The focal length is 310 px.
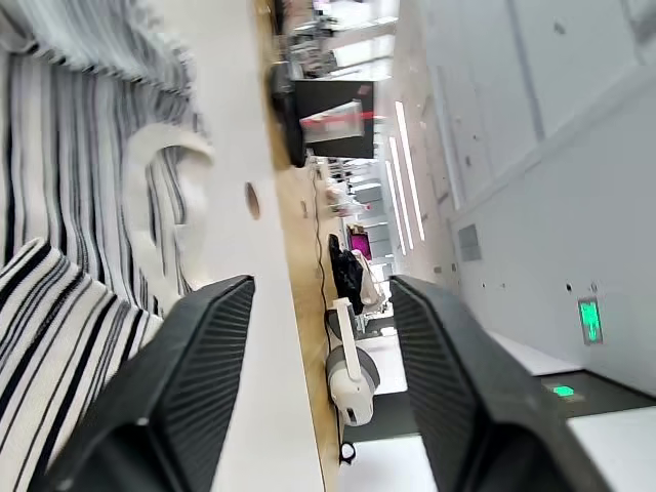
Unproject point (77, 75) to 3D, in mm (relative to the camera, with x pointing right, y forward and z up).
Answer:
(-123, 153, 95)

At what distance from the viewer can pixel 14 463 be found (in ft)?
0.340

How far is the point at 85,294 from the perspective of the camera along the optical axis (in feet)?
0.462

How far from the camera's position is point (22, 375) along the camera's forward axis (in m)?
0.111

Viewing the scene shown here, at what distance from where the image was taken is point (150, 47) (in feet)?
0.676

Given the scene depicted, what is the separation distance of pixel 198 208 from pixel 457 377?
22.8 cm

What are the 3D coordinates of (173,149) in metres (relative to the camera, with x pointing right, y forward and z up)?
(-0.107, 0.220, 0.082)

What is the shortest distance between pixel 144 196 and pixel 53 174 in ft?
0.173

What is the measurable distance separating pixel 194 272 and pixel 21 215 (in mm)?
116

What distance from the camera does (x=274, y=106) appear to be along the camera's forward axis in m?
0.592

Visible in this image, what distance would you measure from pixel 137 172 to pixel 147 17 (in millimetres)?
116

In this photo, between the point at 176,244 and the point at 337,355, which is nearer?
the point at 176,244

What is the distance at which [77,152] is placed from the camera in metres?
0.149

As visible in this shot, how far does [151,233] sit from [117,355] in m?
0.075

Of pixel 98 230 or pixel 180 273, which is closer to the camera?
pixel 98 230

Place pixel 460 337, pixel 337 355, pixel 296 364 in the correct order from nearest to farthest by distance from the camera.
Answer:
pixel 460 337
pixel 296 364
pixel 337 355

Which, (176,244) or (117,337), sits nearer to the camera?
(117,337)

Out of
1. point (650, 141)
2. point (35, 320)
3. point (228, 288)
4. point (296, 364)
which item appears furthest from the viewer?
point (650, 141)

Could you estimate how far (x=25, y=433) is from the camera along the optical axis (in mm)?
109

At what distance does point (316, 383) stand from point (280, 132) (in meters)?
0.496

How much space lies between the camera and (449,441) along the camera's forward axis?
0.211 ft

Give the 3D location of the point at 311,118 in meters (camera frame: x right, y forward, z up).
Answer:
(-0.036, 0.795, 0.376)

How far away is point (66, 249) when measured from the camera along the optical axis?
13.6 cm
